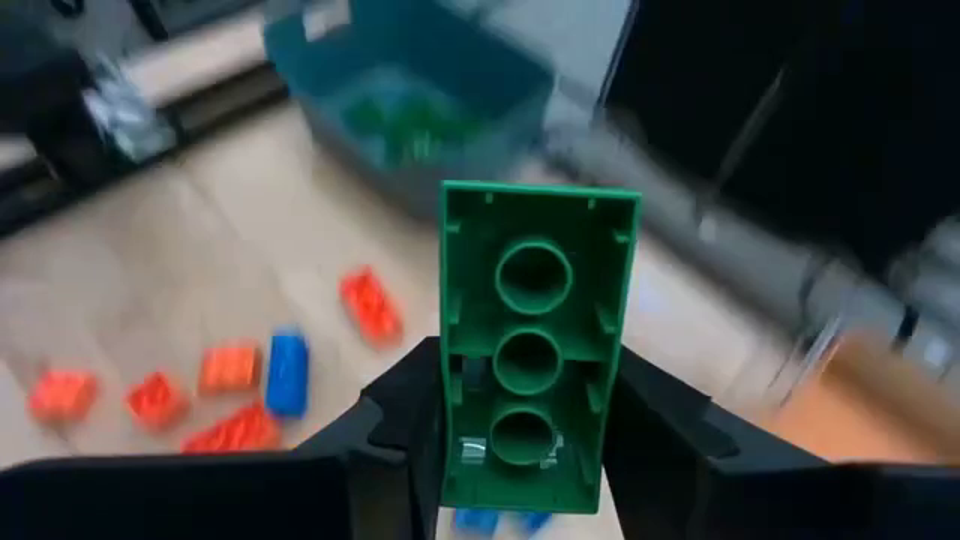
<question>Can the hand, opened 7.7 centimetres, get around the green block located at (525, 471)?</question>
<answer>yes</answer>
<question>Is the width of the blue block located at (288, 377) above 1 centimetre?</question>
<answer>yes</answer>
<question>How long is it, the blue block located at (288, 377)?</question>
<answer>7 centimetres, roughly.</answer>
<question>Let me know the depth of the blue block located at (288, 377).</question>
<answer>The camera is 37 centimetres from the blue block located at (288, 377).</answer>
